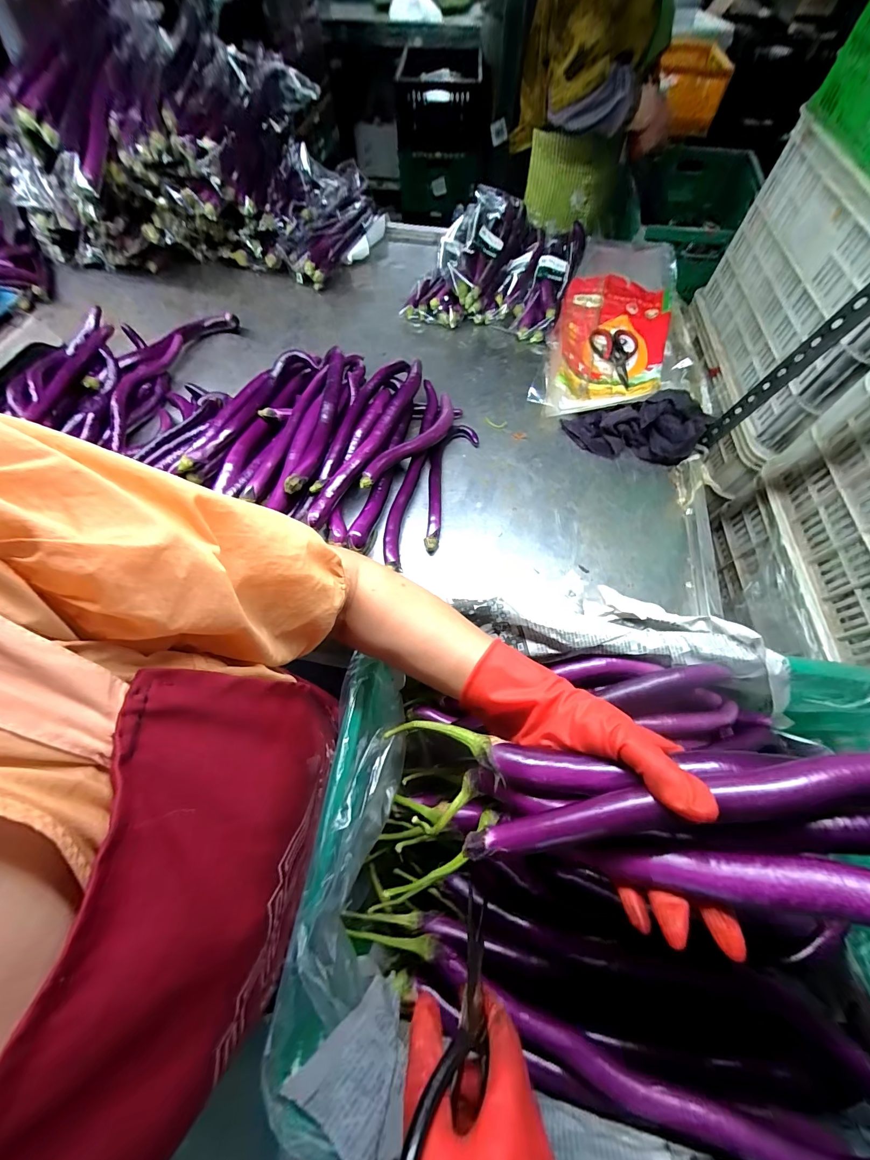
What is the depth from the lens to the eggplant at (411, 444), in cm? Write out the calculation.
Edges: (362, 488), (451, 403)
Real size across the view ≈ 20.2 cm
Apparent size = √((451 - 362)² + (488 - 403)²) = 123 px
Focal length ≈ 380 px
Depth = focal length × real size / apparent size = 380 × 20.2 / 123 = 62.4 cm
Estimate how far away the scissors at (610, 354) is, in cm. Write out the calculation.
Edges: (589, 337), (629, 381)
Real size across the view ≈ 11.8 cm
Apparent size = √((629 - 589)² + (381 - 337)²) = 59 px
Depth = focal length × real size / apparent size = 380 × 11.8 / 59 = 76.0 cm
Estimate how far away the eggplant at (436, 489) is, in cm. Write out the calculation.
Edges: (474, 430), (426, 551)
Real size across the view ≈ 21.6 cm
Apparent size = √((474 - 426)² + (551 - 430)²) = 130 px
Depth = focal length × real size / apparent size = 380 × 21.6 / 130 = 63.1 cm
